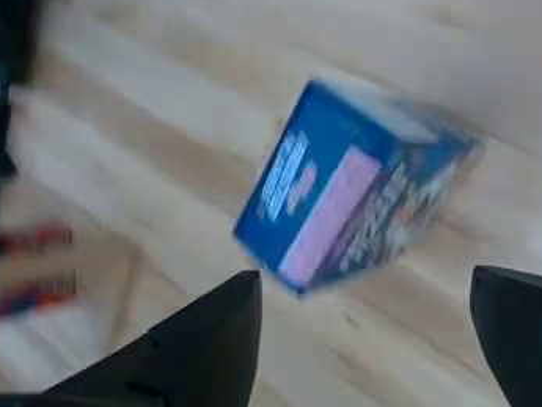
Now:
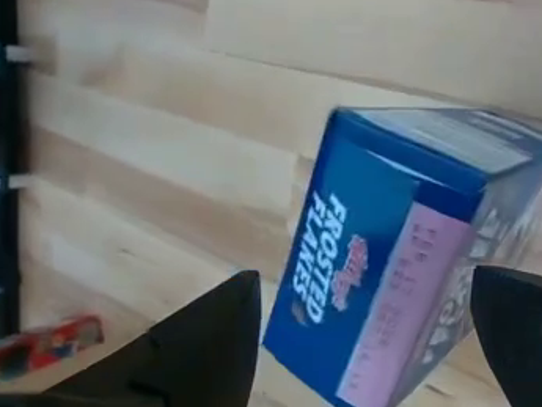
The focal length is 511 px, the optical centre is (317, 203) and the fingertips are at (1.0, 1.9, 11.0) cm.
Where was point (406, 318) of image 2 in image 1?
[335, 225]
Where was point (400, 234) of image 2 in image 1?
[342, 168]
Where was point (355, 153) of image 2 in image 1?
[321, 108]
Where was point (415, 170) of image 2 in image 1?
[361, 129]
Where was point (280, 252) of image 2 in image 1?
[249, 183]
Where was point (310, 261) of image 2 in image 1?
[277, 175]
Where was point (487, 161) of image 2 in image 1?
[406, 134]
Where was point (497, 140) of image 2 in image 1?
[421, 125]
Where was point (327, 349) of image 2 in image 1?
[276, 239]
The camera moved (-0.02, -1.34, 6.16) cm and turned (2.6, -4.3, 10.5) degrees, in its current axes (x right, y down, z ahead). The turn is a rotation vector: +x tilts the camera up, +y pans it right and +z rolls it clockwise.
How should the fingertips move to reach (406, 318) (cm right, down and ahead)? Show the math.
Match in image 1: (335, 225)
Lens distortion: small
With the camera's turn undone = (335, 225) rotated by (-2.6, 4.3, -10.5) degrees = (379, 241)
Shift in y = 241 - 318 = -77 px
Pixels from centre = 241 - 203 = 38 px
Depth = (focal length * move down - pixels from centre * move ahead) / shift = (511 * (-1.34) - 38 * 6.16) / (-77) = (-684.74 - 234.08) / (-77) = -918.82 / (-77) = 11.9 cm
Right of the camera = (x - centre x) * depth / focal length = (406 - 317) * 11.9 / 511 = 2.1 cm
Down from the camera = (y - centre y) * depth / focal length = (318 - 203) * 11.9 / 511 = 2.7 cm
Offset = (right, down, depth) - fingertips = (2.1, 2.7, 11.9) - (1.0, 1.9, 11.0) = (1.1, 0.8, 0.9) cm
Between the fingers? maybe
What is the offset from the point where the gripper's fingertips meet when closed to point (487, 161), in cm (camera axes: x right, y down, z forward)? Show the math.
Match in image 1: (406, 134)
Lens distortion: small
With the camera's turn undone = (406, 134) rotated by (-2.6, 4.3, -10.5) degrees = (433, 138)
Shift in x = 433 - 487 = -54 px
Pixels from centre = 433 - 317 = 116 px
Depth = (focal length * move right - pixels from centre * move ahead) / shift = (511 * (-0.02) - 116 * 6.16) / (-54) = (-10.22 - 714.56) / (-54) = -724.78 / (-54) = 13.4 cm
Right of the camera = (x - centre x) * depth / focal length = (487 - 317) * 13.4 / 511 = 4.5 cm
Down from the camera = (y - centre y) * depth / focal length = (161 - 203) * 13.4 / 511 = -1.1 cm
Offset = (right, down, depth) - fingertips = (4.5, -1.1, 13.4) - (1.0, 1.9, 11.0) = (3.5, -3.0, 2.4) cm
Between the fingers? no
